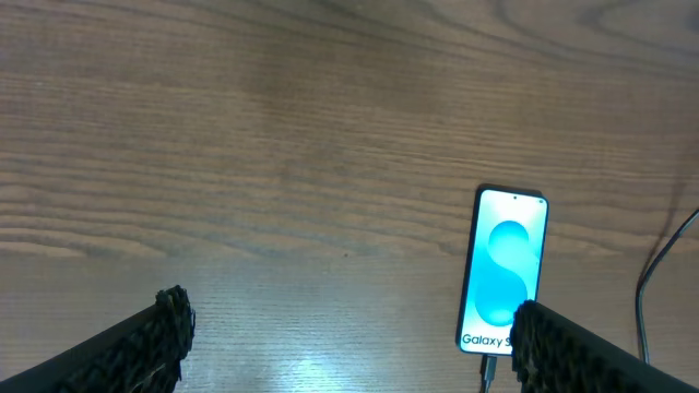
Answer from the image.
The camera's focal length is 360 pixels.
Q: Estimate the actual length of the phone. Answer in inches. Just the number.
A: 6.3
